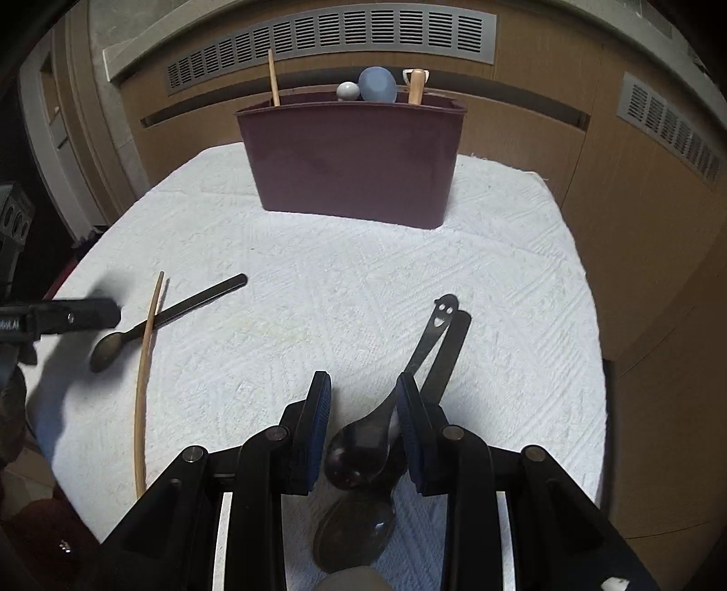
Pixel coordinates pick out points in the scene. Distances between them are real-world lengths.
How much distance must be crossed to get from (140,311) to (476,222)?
31.1cm

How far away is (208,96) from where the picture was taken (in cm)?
35.5

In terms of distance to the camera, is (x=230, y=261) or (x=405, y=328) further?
(x=230, y=261)

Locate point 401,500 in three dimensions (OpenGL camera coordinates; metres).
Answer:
(0.019, -0.092, -0.110)

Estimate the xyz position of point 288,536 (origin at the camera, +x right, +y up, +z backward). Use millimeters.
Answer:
(-35, -110, -99)

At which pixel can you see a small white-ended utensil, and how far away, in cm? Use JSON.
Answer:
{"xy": [348, 91], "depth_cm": 19.2}

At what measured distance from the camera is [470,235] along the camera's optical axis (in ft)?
0.732

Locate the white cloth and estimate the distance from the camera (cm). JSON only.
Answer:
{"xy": [317, 282], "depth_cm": 19.5}

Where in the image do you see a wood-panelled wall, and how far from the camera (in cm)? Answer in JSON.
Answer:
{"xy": [522, 136], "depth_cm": 29.0}

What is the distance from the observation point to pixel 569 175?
30.0cm

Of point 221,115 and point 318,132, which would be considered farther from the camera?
point 221,115

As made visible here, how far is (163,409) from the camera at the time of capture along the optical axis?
137 millimetres

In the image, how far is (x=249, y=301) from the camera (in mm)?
187

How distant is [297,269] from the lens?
0.669ft

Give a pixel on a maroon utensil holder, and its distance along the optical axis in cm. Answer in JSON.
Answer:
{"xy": [355, 159], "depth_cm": 19.3}

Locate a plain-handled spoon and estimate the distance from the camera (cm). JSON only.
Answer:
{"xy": [448, 358], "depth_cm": 15.5}

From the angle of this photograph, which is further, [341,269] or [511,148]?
[511,148]

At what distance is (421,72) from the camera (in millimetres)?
178

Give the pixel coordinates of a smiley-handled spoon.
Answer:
(412, 367)

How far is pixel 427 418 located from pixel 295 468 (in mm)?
46

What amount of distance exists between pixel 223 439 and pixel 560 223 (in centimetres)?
35.0

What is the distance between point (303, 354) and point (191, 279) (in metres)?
0.128

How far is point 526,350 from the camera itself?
15.5 cm
